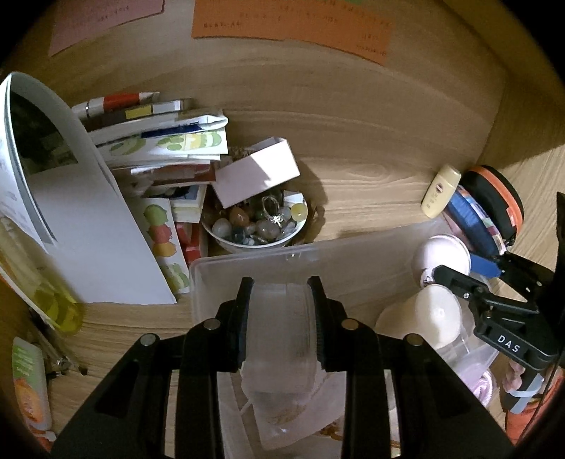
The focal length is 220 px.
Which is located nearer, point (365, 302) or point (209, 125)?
point (209, 125)

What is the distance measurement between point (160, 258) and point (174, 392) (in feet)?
0.373

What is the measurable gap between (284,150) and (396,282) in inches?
7.56

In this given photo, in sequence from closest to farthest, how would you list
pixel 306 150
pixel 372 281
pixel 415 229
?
1. pixel 415 229
2. pixel 372 281
3. pixel 306 150

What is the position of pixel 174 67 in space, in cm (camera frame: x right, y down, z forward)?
(-10.1, -15.0, 14.3)

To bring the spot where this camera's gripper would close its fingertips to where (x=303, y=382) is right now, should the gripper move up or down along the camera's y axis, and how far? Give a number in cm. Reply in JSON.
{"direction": "down", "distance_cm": 3.9}

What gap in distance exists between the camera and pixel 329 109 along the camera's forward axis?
21.2 centimetres

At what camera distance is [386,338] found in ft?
0.237

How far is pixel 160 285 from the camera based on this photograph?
16.2cm

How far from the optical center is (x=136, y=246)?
0.125 metres

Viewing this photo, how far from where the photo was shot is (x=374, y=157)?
0.270 meters

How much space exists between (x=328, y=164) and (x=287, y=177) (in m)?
0.108

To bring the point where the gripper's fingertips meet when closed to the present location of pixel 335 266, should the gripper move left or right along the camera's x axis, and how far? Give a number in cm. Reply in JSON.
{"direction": "right", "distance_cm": 4.8}

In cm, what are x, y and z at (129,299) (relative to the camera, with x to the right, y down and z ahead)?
(-15.2, 7.1, 16.7)

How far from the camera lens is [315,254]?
161 mm

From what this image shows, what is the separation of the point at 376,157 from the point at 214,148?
23.1 centimetres

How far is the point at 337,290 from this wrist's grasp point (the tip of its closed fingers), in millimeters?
102

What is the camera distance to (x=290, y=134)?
0.740 feet

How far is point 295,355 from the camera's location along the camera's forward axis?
88 millimetres

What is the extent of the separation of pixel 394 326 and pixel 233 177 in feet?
0.591

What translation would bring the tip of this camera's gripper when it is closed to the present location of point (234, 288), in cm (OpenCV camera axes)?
(-3.5, 1.0, 2.1)

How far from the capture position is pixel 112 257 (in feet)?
0.412

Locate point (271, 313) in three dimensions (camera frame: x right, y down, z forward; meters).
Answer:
(-0.005, 0.040, 0.098)

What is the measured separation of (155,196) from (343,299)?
191mm

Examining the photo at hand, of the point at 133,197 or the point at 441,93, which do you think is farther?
the point at 441,93

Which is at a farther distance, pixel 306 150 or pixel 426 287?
pixel 306 150

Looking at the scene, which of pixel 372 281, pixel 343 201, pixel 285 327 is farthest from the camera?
pixel 343 201
